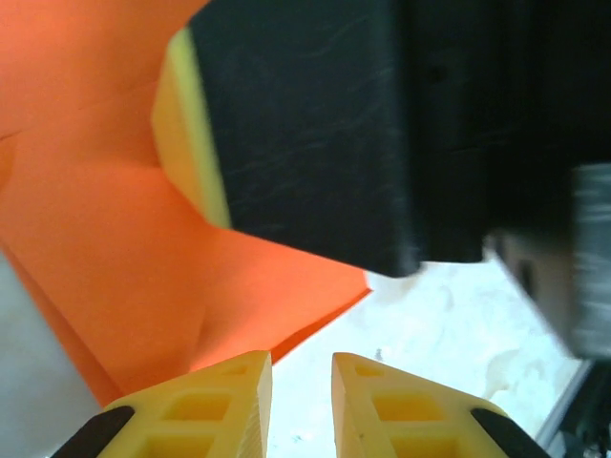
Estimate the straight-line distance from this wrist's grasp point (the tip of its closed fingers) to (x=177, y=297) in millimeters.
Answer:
40

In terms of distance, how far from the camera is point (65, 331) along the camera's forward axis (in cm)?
9.0

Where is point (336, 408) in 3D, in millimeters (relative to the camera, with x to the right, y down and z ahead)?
(9, 41, 87)

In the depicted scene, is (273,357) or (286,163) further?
(273,357)

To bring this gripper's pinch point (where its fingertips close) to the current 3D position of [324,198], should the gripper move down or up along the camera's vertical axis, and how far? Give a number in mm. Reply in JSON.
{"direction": "up", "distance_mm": 40}

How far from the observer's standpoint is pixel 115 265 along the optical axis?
9.5cm

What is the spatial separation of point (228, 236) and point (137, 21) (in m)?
0.06

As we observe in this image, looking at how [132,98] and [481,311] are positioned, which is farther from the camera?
[481,311]

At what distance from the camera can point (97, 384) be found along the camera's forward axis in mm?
95

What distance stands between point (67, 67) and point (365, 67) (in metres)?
0.07

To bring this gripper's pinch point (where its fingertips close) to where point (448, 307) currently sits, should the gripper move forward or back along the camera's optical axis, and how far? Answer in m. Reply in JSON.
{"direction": "forward", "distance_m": 0.084}

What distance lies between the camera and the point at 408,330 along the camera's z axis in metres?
0.16

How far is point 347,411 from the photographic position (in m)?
0.07

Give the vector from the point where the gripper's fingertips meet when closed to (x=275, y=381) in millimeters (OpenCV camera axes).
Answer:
(-9, 16, 32)

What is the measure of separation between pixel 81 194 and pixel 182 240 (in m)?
0.03

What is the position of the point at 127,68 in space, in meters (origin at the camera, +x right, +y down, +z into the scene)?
(-0.043, -0.041, 0.093)

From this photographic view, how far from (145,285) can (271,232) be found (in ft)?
0.17

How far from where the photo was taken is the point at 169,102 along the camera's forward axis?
0.07m

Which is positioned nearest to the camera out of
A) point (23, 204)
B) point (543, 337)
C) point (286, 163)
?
point (286, 163)

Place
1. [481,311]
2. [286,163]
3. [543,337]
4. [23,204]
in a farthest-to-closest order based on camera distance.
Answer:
[543,337] → [481,311] → [23,204] → [286,163]

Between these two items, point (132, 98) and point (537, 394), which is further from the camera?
point (537, 394)

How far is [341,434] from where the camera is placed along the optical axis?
7.9 cm

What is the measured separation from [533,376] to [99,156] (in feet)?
0.89

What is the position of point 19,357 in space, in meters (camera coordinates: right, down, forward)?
(-0.064, 0.029, 0.085)

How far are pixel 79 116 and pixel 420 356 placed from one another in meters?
0.16

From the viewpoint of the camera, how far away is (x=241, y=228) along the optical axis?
2.72 inches

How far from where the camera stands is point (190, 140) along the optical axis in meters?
0.07
